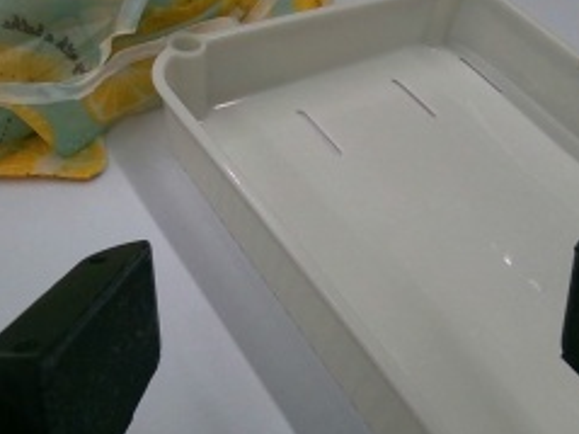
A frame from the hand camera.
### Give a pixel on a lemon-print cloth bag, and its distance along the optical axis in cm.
(30, 49), 21 centimeters

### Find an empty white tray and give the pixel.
(478, 255)

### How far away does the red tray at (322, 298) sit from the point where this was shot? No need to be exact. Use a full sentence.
I don't see any red tray in this image.

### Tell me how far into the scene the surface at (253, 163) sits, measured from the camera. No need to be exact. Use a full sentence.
The estimated depth of the surface at (253, 163) from the camera is 24 centimeters.

